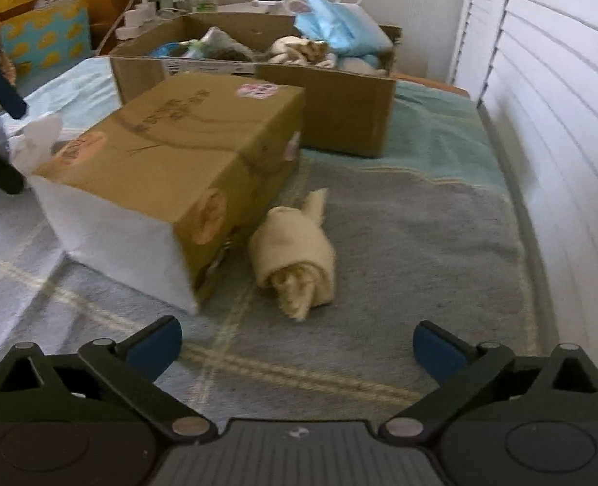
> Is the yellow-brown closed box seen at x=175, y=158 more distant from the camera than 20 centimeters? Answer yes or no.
No
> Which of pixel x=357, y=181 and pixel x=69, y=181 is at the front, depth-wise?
Pixel x=69, y=181
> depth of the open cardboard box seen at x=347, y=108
Roughly 22.5 centimeters
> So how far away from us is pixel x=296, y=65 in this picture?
Roughly 21.1 centimeters
